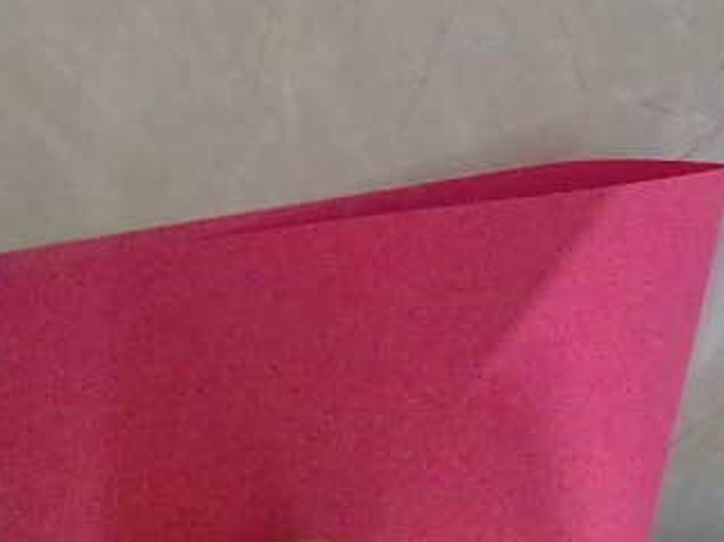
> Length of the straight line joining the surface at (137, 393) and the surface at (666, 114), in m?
Approximately 0.079 m.
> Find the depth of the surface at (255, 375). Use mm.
Approximately 81 mm.
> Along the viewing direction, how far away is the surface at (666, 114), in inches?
Approximately 4.7 in.
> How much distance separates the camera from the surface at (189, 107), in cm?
Approximately 7.1 cm.
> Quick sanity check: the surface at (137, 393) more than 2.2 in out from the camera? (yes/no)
Yes.
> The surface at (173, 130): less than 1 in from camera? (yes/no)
No.
